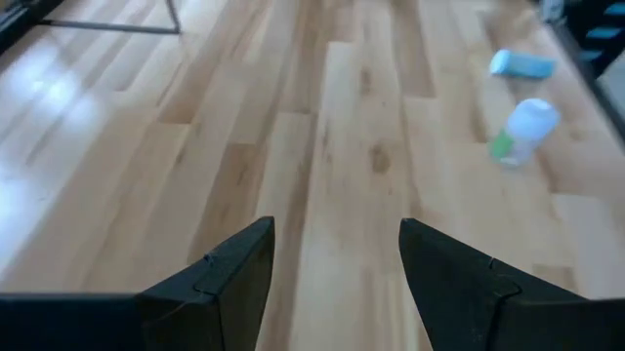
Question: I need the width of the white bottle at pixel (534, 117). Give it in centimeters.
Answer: about 3.3 cm

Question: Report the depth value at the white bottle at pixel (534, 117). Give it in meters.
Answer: about 0.261 m

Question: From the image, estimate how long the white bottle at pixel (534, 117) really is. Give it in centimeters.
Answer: about 6.4 cm

